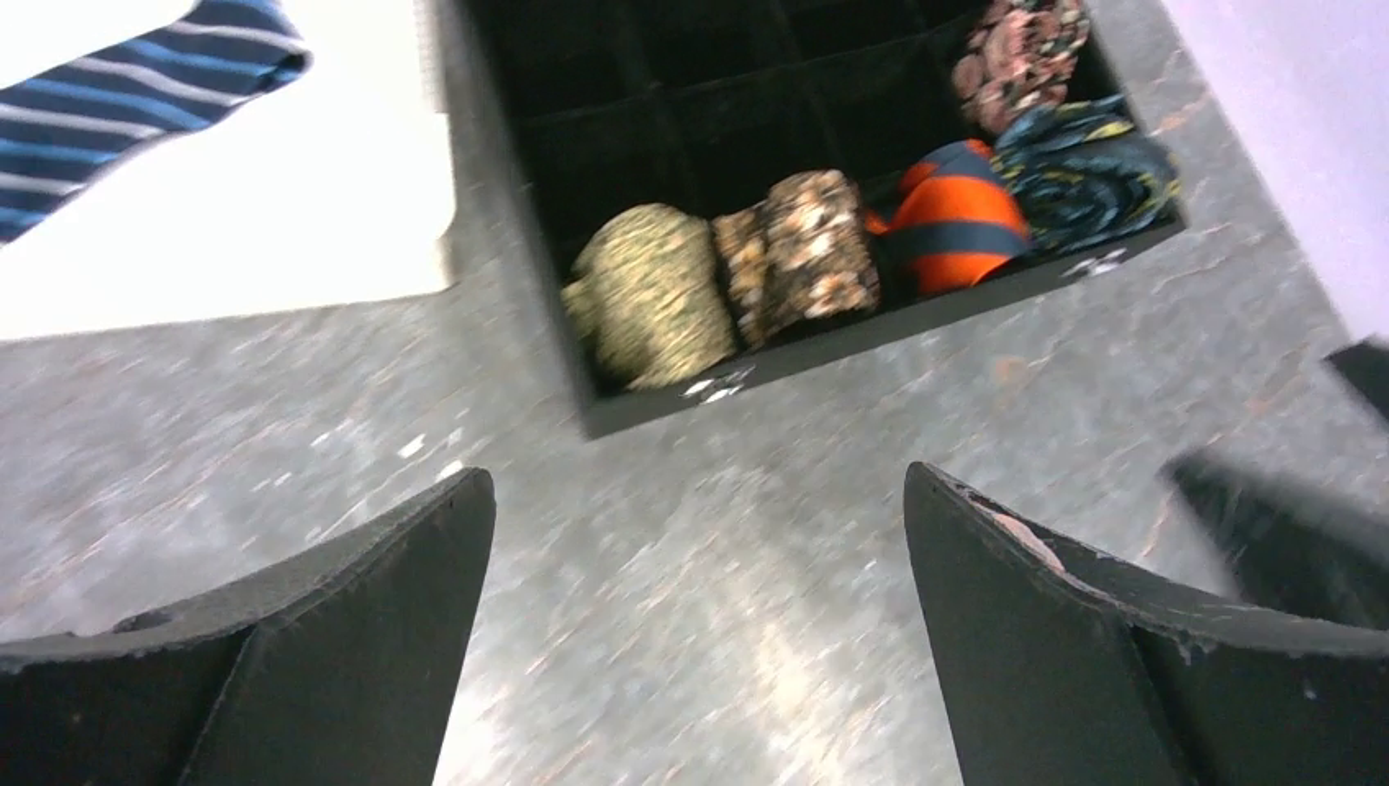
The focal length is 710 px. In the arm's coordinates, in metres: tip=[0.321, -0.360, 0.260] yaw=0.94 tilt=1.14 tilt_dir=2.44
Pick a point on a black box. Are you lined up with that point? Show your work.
Black box: pixel (667, 102)
Spot straight below the gripper: (631, 542)
Gap right in the image ≈ 0.010 m
Gap up in the image ≈ 0.227 m
Image right, in the arm's axes = (cos(yaw), sin(yaw)) = (cos(0.94), sin(0.94)) = (0.590, 0.808)
Image up, in the arm's axes = (-sin(yaw), cos(yaw)) = (-0.808, 0.590)
Move = gap right * image right + gap up * image up = 0.010 * (0.590, 0.808) + 0.227 * (-0.808, 0.590) = (-0.178, 0.142) m
Target = tip + move = (0.321, -0.360) + (-0.178, 0.142) = (0.143, -0.218) m
Distance to move = sqrt((-0.178)^2 + 0.142^2) = 0.228 m
Lined up (within 0.02 m)? 0.228 >= 0.02, so no
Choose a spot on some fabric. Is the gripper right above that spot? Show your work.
Fabric: pixel (952, 233)
Spot straight below the gripper: (631, 542)
Gap right in the image ≈ 0.157 m
Gap up in the image ≈ 0.152 m
Image right, in the arm's axes = (cos(yaw), sin(yaw)) = (cos(0.94), sin(0.94)) = (0.590, 0.808)
Image up, in the arm's axes = (-sin(yaw), cos(yaw)) = (-0.808, 0.590)
Move = gap right * image right + gap up * image up = 0.157 * (0.590, 0.808) + 0.152 * (-0.808, 0.590) = (-0.030, 0.217) m
Target = tip + move = (0.321, -0.360) + (-0.030, 0.217) = (0.291, -0.143) m
Distance to move = sqrt((-0.030)^2 + 0.217^2) = 0.219 m
Lined up (within 0.02 m)? 0.219 >= 0.02, so no
